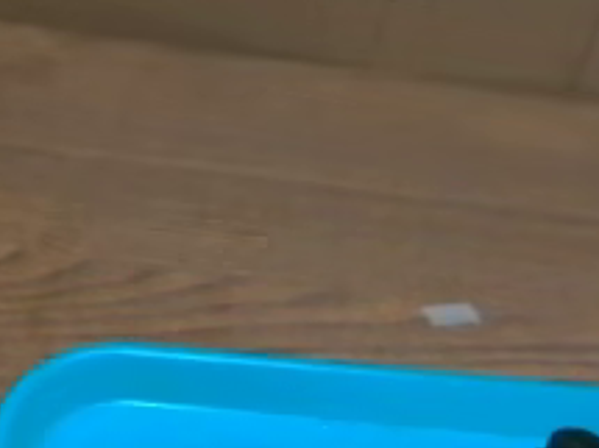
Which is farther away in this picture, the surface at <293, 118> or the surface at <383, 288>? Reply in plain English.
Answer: The surface at <293, 118>, I'd say.
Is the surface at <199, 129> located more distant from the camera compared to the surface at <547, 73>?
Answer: Nope
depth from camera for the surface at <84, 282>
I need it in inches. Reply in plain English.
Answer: Estimated at 15.1 in.
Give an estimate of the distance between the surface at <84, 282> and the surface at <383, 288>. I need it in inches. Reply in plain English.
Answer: My estimate is 5.4 in.
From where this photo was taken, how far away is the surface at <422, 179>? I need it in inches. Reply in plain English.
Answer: Estimated at 20.9 in.
